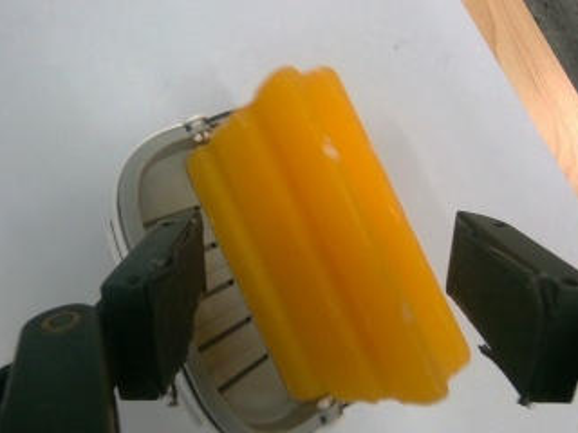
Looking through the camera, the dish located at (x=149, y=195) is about 154 millimeters away.
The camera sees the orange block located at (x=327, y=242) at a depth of 122 millimeters.
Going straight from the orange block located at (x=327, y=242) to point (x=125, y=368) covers 69 millimeters.
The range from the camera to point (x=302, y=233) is 126 millimeters.
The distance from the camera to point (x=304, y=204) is 124 millimeters.
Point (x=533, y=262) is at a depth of 72 millimeters.
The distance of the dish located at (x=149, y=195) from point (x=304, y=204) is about 67 millimeters.
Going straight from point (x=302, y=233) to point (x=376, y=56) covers 140 millimeters.
